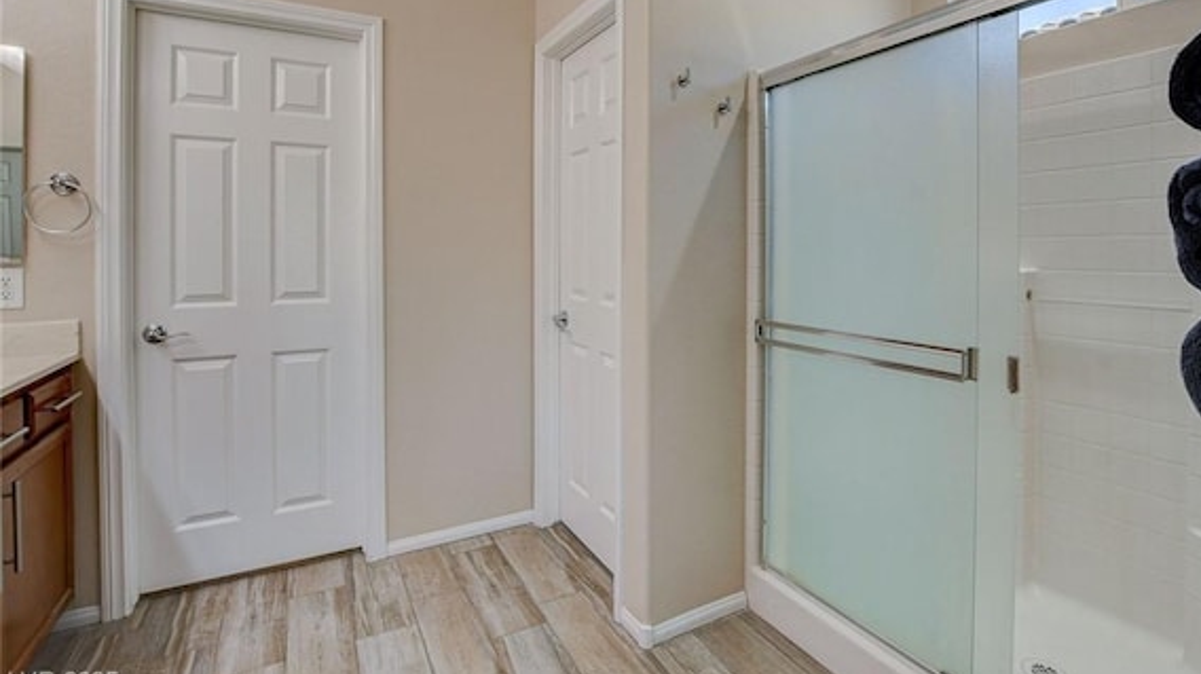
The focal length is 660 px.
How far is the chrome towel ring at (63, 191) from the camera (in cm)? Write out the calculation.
Edges: (23, 203), (94, 203)
Real span ≈ 21.4 cm
Apparent span = 94 - 23 = 71 px
Depth = focal length * real span / apparent span = 660 * 21.4 / 71 = 198.9 cm
